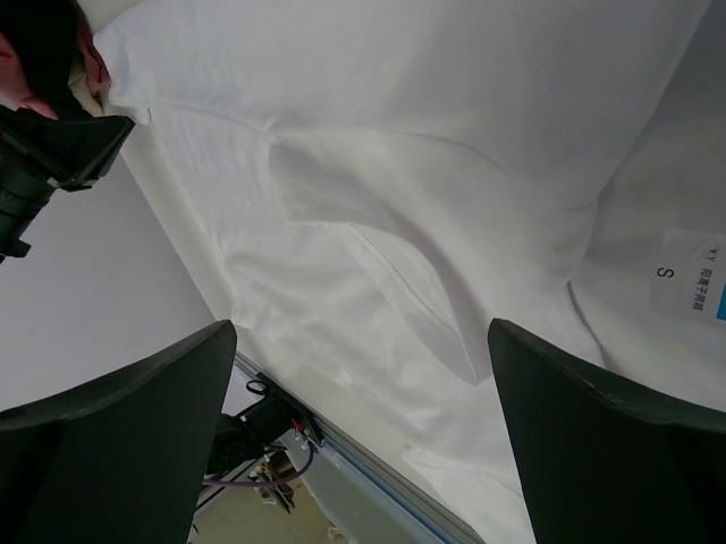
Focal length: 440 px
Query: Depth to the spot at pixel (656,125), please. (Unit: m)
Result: 0.115 m
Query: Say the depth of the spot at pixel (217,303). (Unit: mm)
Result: 768 mm
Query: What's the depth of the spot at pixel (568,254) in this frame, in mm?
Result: 156 mm
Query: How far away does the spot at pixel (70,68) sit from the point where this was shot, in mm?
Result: 511 mm
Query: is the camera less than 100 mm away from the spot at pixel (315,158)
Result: No
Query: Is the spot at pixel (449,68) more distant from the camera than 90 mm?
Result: Yes
